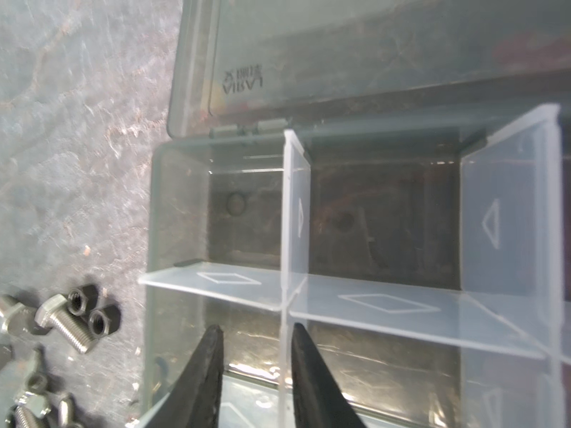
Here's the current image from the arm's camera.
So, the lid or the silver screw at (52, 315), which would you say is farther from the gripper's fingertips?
the silver screw

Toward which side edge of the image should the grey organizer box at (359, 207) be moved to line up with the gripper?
left

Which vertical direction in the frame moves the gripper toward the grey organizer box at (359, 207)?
up

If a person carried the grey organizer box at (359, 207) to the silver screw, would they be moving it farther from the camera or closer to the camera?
farther

